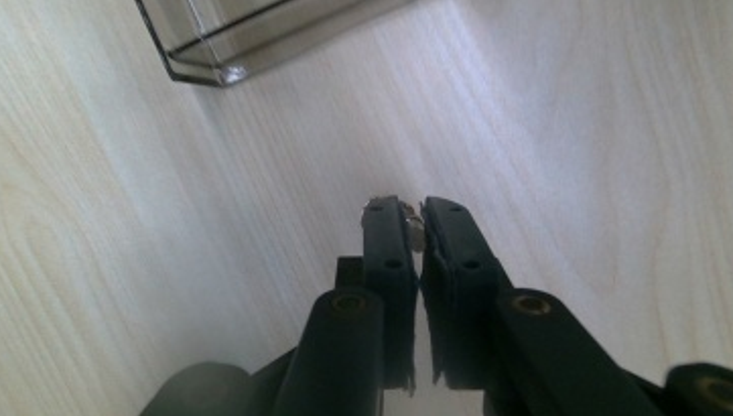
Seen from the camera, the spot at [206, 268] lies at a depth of 14.7 centimetres.
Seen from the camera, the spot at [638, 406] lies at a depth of 5.0 centimetres.
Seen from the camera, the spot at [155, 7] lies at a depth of 13.1 centimetres.
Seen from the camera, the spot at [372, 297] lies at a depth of 7.3 centimetres.
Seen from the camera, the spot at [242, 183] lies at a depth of 14.0 centimetres.
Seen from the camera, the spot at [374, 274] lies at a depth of 7.6 centimetres.
